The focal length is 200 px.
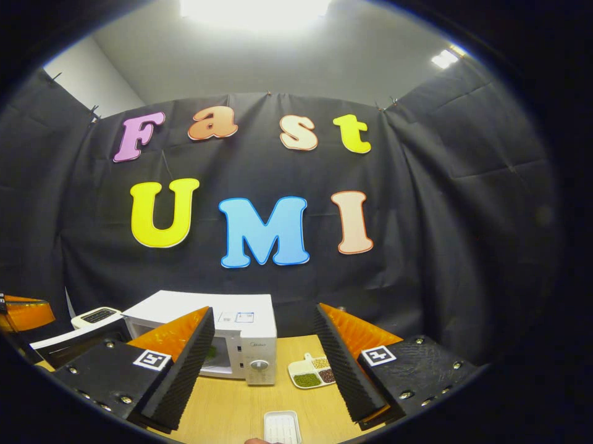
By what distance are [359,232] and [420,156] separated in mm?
572

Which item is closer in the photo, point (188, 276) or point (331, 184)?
point (188, 276)

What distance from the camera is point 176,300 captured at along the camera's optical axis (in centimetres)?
49.7

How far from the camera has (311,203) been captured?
81.4 cm

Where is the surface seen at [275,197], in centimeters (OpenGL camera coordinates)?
(-8.3, 11.0, -77.6)

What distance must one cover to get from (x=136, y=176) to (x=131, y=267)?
44.8 cm

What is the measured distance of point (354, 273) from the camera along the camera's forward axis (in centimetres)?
81.2

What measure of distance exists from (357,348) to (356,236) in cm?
78.1

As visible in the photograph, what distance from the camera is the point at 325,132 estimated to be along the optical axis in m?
0.882

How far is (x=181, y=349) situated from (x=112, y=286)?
0.881 metres

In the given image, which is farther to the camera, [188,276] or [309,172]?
[309,172]

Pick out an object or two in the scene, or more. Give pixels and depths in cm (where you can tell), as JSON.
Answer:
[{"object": "microwave", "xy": [243, 324], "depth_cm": 40.1}, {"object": "white ridged tray", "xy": [281, 427]}]

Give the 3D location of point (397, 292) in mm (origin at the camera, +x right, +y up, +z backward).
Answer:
(507, -374, -813)

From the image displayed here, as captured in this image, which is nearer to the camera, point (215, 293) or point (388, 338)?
point (388, 338)

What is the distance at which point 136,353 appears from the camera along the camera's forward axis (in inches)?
1.87

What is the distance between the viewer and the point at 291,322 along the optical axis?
716mm

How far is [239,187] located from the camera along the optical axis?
74.5 centimetres

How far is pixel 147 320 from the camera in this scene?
1.057ft
